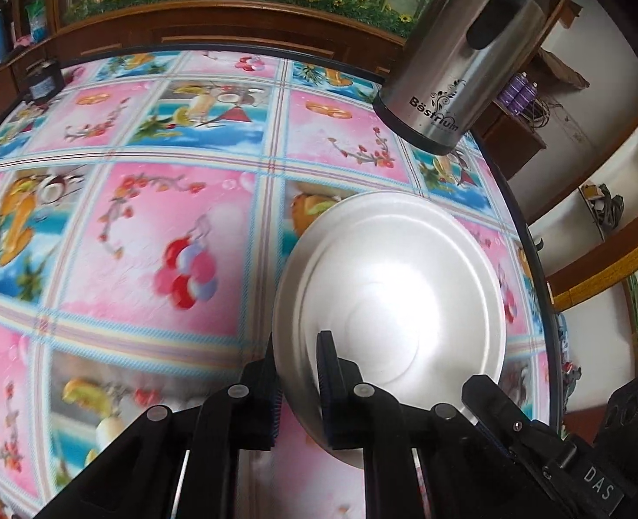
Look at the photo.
### How far is the steel plate at pixel (393,290) to the table at pixel (174,190) in centimetres? Roughly is fine. Reply in plain English.
The distance separating the steel plate at pixel (393,290) and the table at pixel (174,190) is roughly 16 centimetres.

### In three-dimensional space, how far apart are the point at (135,306) and the flask at pixel (461,68) in centimetres? Roughly is fine. Reply in plain English.
The estimated distance from the flask at pixel (461,68) to the point at (135,306) is 35 centimetres.

### depth from camera for the flask at pixel (461,68)
Answer in centimetres. Roughly is fine. Reply in plain English.
The distance between the camera and the flask at pixel (461,68) comes out to 20 centimetres.

### Checking: how far is the table at pixel (174,190) from my camera right now in centimetres? Roughly is fine. Reply in plain English.
In camera coordinates, the table at pixel (174,190) has a depth of 17 centimetres.

